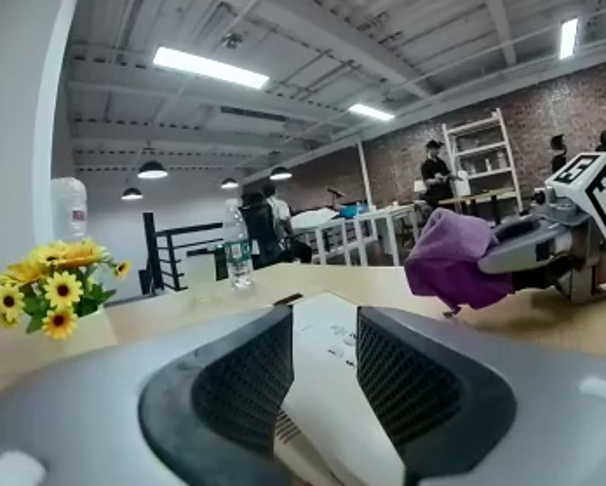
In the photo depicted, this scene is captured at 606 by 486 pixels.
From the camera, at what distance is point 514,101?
3232 mm

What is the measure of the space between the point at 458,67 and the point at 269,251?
4.225m

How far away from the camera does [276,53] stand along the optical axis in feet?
9.119

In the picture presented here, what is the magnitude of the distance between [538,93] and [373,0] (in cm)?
335.6

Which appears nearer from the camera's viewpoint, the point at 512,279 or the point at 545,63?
the point at 512,279

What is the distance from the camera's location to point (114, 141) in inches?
165.75

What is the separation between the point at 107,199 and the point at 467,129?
7.420 metres

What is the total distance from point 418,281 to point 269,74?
391.3cm

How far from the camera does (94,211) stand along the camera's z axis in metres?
4.929

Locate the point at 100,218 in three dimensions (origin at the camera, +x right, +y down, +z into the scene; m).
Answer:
(-4.414, -0.351, 4.996)

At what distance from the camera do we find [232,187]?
570.1 cm

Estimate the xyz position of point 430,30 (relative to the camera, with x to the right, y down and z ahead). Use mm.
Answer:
(1659, -2680, 2443)

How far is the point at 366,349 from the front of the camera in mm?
104

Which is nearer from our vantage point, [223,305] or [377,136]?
[223,305]

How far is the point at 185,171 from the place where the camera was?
563.4 centimetres

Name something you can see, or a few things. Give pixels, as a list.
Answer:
- handset (345,417)

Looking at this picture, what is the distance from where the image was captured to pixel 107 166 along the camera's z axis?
494.3 cm

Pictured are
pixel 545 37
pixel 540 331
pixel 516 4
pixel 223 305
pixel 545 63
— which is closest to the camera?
pixel 540 331
